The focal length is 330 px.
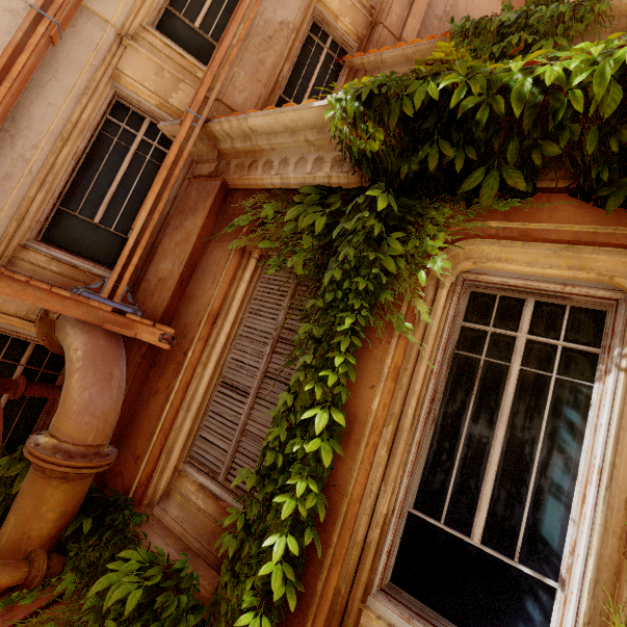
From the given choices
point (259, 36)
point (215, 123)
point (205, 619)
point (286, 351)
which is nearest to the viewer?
point (205, 619)

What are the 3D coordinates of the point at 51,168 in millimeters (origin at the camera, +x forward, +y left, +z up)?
(4476, 3612, 1992)

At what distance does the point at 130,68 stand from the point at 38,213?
260 centimetres

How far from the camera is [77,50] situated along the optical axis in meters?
4.48

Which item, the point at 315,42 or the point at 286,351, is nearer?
the point at 286,351

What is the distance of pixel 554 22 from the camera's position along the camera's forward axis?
194 inches

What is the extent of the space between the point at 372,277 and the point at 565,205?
1.52 m

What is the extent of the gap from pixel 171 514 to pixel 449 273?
359cm

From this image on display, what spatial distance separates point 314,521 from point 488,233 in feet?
8.76

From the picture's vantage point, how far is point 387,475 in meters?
2.61

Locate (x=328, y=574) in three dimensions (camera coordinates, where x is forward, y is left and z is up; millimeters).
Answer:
(2465, -103, -1898)

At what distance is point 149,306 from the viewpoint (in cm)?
408

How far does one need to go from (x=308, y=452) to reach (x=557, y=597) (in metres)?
1.81

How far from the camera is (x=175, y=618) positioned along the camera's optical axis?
241 cm

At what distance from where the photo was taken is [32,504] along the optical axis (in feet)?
9.14

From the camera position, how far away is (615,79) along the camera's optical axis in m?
1.99

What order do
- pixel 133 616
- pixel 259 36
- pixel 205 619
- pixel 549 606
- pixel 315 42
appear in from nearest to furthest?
pixel 549 606, pixel 133 616, pixel 205 619, pixel 259 36, pixel 315 42

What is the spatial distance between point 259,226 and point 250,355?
155 cm

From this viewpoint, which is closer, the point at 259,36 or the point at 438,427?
the point at 438,427

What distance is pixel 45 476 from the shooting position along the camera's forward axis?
282 centimetres

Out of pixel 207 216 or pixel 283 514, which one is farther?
pixel 207 216

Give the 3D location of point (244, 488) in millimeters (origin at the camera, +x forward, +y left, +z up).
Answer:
(3287, 676, -1710)

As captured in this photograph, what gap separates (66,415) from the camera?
9.60 feet
